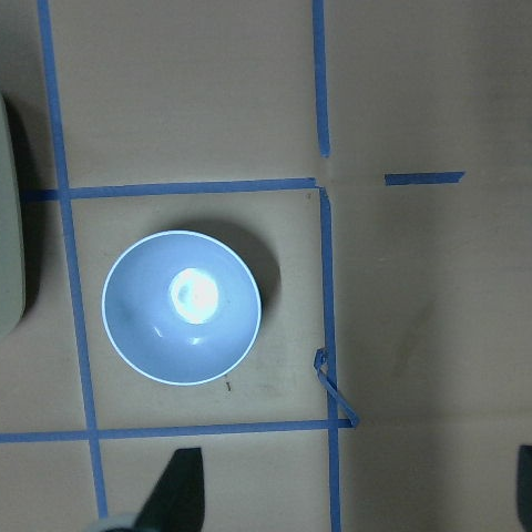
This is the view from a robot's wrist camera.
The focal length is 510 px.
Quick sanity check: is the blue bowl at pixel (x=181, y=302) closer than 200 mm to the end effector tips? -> no
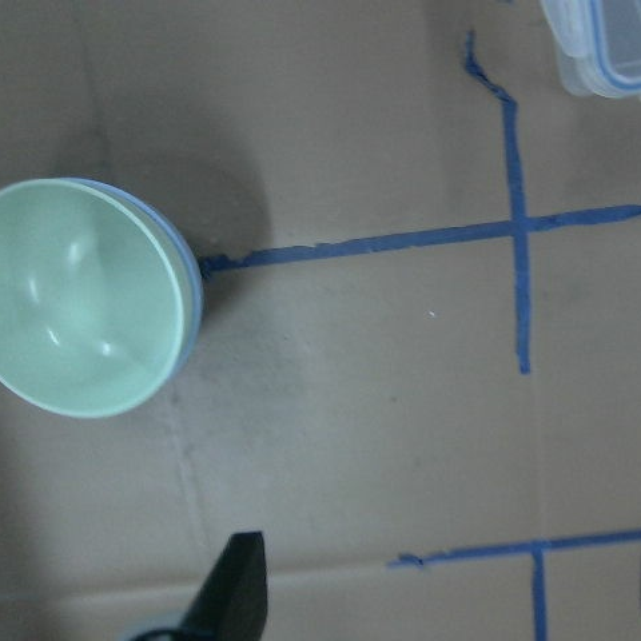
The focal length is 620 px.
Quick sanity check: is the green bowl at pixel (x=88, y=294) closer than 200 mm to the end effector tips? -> no
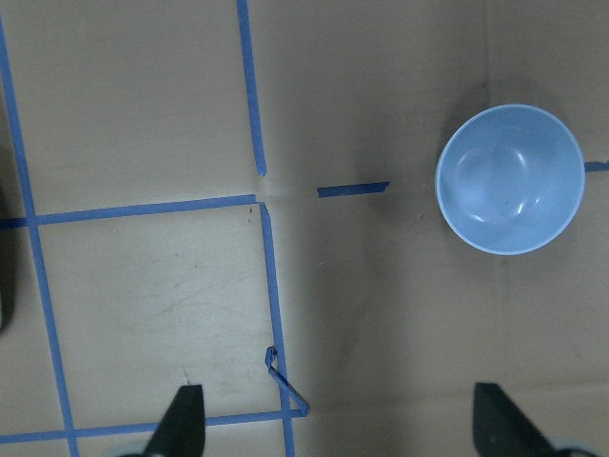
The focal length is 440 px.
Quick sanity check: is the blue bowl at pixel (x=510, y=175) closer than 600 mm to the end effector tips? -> yes
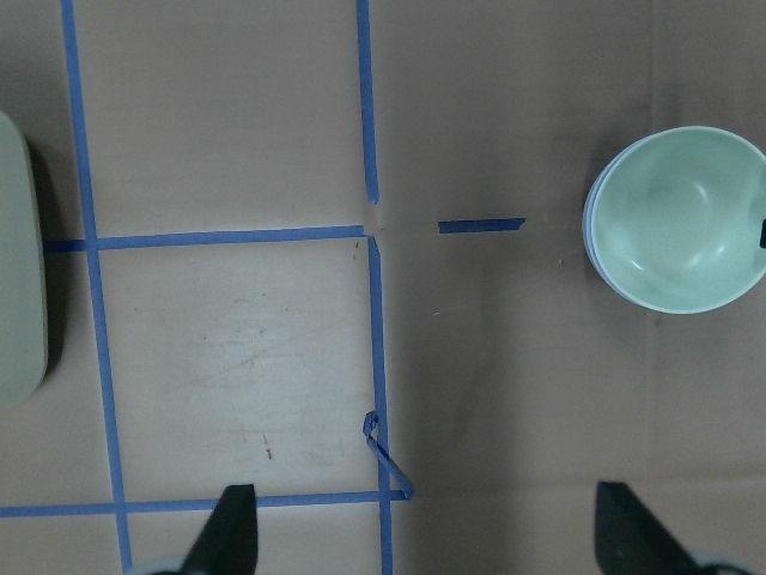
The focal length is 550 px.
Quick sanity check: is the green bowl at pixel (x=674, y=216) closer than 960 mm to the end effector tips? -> yes
